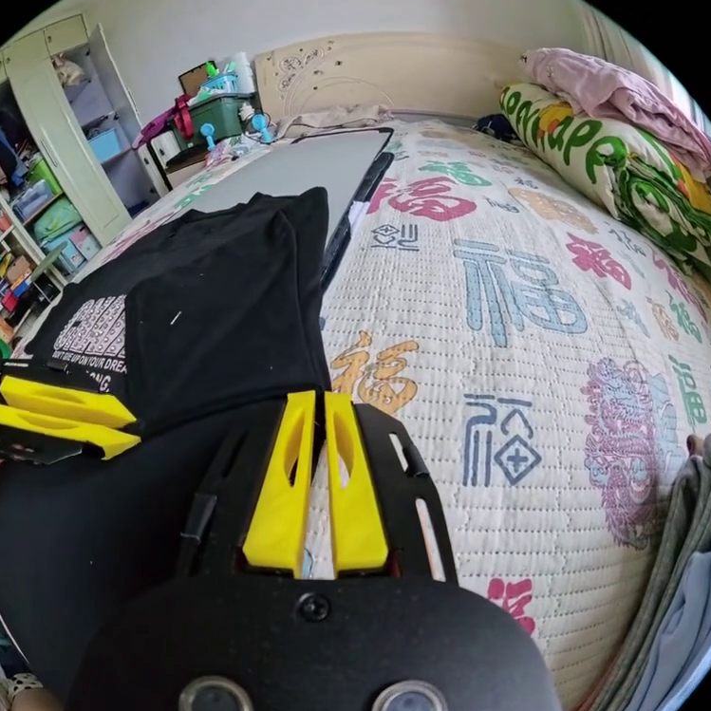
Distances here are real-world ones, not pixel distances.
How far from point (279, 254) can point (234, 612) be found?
48.7 cm

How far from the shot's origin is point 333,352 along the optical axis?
342mm

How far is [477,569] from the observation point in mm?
181

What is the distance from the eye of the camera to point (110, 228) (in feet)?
8.562

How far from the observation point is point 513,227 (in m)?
0.557

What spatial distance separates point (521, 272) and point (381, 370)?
13.58 inches

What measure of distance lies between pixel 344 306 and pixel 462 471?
26.9 cm

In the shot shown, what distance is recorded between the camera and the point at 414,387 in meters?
0.301

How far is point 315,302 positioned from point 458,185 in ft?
2.238

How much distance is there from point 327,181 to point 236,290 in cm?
55.8

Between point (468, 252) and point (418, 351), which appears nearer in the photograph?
point (418, 351)

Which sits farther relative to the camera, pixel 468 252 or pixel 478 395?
pixel 468 252

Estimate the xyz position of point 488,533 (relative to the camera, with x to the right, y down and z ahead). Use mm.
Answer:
(133, 158, 200)

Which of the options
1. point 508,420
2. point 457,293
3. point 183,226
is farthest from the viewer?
point 183,226

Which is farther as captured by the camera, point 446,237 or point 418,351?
point 446,237

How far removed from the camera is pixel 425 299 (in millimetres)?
389

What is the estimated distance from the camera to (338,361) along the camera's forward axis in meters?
0.334

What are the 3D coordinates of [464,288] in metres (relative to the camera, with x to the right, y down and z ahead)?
(0.171, -0.108, 0.406)

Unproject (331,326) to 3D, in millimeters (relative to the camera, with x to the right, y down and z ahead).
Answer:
(-32, -41, 372)

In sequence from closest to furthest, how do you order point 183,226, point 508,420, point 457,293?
point 508,420
point 457,293
point 183,226

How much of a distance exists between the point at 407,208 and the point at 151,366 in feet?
2.042

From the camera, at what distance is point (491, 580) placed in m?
0.173

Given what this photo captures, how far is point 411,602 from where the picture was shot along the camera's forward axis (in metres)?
0.039
